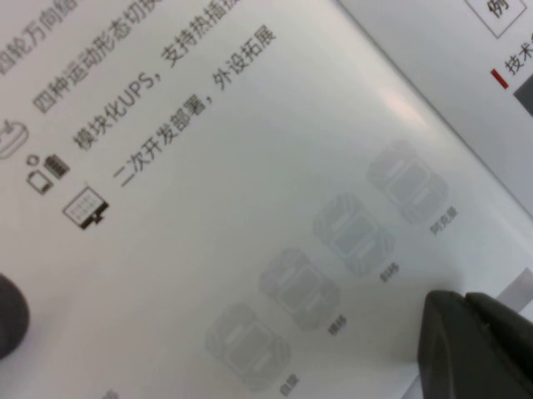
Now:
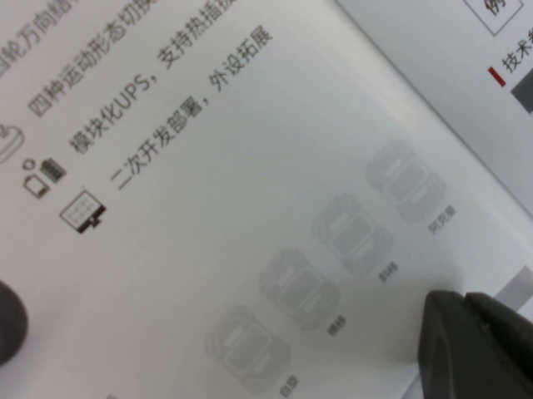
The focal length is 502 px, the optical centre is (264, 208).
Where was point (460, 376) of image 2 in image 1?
on the gripper
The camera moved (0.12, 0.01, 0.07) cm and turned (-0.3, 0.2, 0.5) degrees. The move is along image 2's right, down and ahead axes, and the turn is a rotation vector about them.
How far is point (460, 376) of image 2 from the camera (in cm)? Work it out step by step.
Match in image 1: it moves with the camera, so can't triangulate
Depth ≈ 7.8 cm
